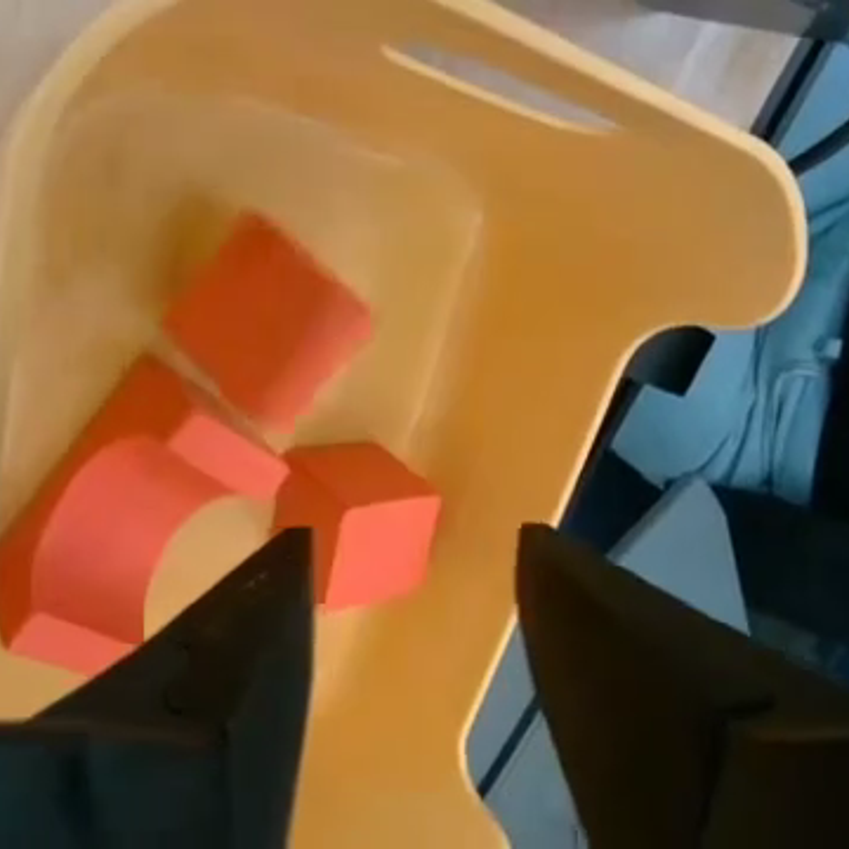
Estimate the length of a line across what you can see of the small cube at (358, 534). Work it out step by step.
Actual span ≈ 4.2 cm
Opposite edges: (358, 444), (358, 607)
Span in the image = 607 - 444 = 163 px
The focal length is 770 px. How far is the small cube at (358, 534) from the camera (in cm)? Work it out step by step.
Distance = focal length · actual span / span in the image = 770 · 4.2 / 163 = 19.8 cm
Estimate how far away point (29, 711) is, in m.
0.185
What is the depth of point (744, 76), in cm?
23.0
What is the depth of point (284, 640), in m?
0.078
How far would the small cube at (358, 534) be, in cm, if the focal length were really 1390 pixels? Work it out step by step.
Distance = focal length · actual span / span in the image = 1390 · 4.2 / 163 = 35.8 cm
